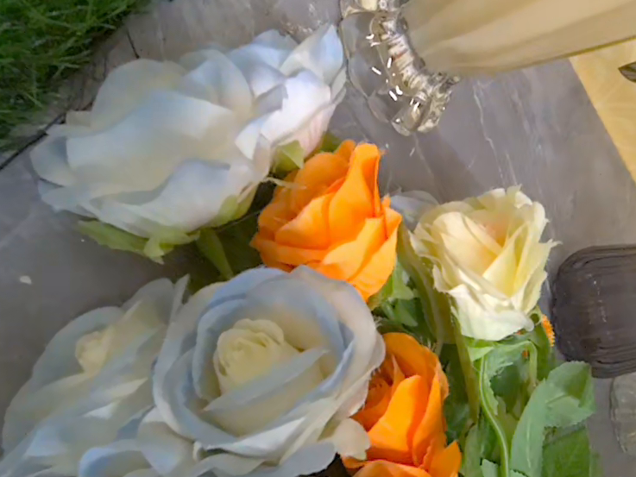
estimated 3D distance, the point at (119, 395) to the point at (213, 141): 3.1 in
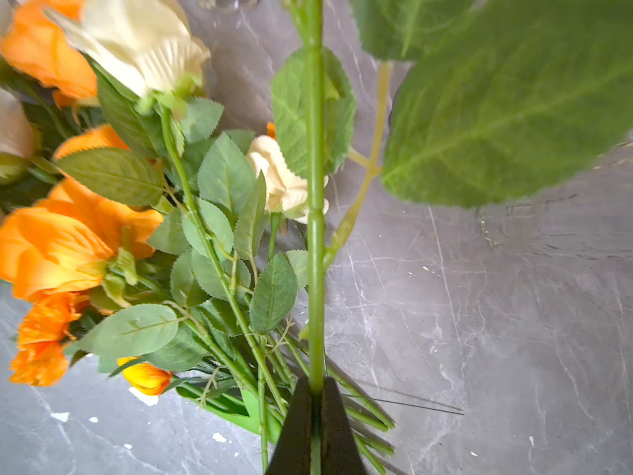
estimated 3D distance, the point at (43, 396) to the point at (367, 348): 11.6 in
